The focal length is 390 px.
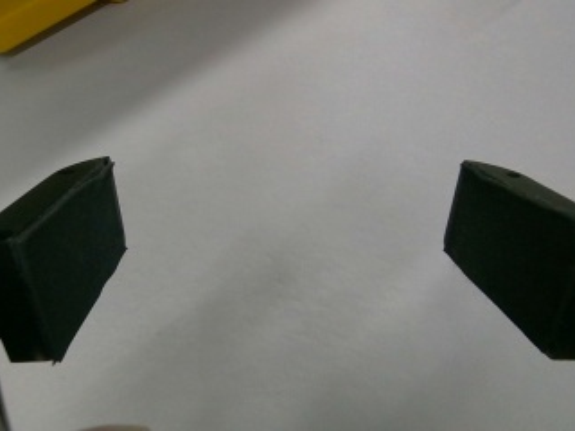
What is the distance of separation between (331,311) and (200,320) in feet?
0.165

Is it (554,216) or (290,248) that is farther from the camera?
(290,248)

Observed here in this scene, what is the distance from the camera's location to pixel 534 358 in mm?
142

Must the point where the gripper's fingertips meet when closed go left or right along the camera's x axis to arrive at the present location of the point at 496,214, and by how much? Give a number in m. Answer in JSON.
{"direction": "right", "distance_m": 0.046}

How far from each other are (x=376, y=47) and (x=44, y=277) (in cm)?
17.9

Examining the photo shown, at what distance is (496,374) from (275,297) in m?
0.082

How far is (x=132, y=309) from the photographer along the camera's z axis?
0.150 meters

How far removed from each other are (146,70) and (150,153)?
4.8cm

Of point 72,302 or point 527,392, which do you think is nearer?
point 72,302

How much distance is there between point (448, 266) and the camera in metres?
0.154

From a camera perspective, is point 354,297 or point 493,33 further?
point 493,33

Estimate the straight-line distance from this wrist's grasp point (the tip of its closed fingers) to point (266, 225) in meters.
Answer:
0.055

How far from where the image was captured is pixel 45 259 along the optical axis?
0.067 meters

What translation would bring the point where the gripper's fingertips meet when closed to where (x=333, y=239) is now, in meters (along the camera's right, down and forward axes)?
(0.021, 0.014, 0.051)

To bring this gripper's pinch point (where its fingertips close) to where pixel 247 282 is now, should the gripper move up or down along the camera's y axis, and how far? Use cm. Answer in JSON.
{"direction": "down", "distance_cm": 3.1}

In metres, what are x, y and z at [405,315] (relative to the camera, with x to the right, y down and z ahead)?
(0.044, 0.037, 0.148)

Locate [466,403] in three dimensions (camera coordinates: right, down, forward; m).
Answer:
(0.061, 0.064, 0.137)

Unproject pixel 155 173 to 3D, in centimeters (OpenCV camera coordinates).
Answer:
(-5.9, -1.9, 17.1)

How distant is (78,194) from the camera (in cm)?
7.7

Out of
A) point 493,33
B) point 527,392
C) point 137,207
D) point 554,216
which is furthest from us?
point 493,33

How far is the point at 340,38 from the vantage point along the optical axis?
19.5 centimetres

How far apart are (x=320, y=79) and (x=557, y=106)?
0.105 metres

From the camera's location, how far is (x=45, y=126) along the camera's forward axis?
0.596ft

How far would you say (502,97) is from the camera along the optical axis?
0.594 feet

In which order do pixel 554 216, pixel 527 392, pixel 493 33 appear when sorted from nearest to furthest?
pixel 554 216 < pixel 527 392 < pixel 493 33

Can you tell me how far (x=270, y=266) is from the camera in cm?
15.5

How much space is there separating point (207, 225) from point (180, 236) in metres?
0.012
